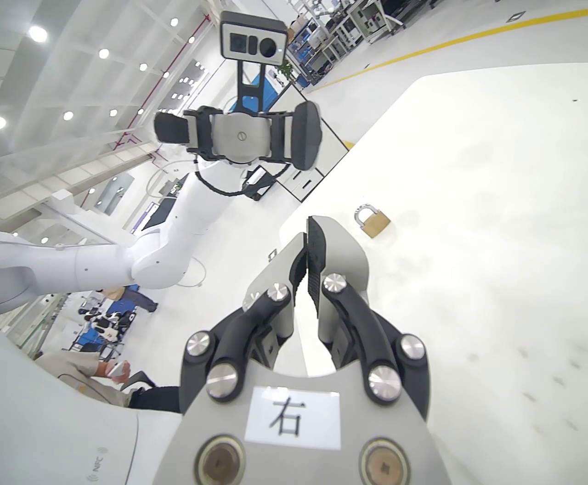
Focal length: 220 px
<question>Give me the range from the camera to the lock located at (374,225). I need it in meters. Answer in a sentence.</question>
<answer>The range from the camera to the lock located at (374,225) is 0.37 m.</answer>
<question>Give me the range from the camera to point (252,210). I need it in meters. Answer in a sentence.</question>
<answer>The range from the camera to point (252,210) is 3.57 m.</answer>
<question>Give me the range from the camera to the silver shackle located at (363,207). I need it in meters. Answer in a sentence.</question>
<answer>The range from the camera to the silver shackle located at (363,207) is 0.36 m.</answer>
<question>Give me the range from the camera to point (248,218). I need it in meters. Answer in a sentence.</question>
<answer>The range from the camera to point (248,218) is 3.49 m.</answer>
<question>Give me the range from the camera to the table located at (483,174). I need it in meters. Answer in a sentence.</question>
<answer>The range from the camera to the table located at (483,174) is 0.29 m.</answer>
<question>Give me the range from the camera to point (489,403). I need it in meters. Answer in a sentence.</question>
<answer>The range from the camera to point (489,403) is 0.17 m.</answer>
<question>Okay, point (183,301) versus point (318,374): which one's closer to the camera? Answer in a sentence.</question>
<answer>Comparing how far point (183,301) and point (318,374) are from the camera, the nearer is point (318,374).</answer>
